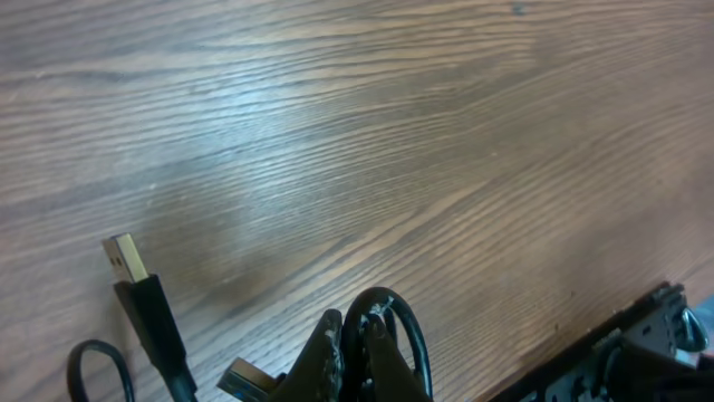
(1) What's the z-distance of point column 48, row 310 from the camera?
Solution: Roughly 218 mm.
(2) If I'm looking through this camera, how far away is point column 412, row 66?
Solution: Roughly 307 mm.
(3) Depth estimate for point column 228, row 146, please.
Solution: Roughly 254 mm.
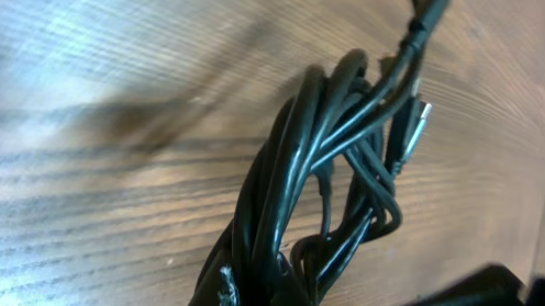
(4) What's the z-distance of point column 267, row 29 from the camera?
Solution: Roughly 200 mm.
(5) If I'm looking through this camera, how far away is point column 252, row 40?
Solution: Roughly 194 mm.
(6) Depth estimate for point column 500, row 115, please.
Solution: Roughly 499 mm.
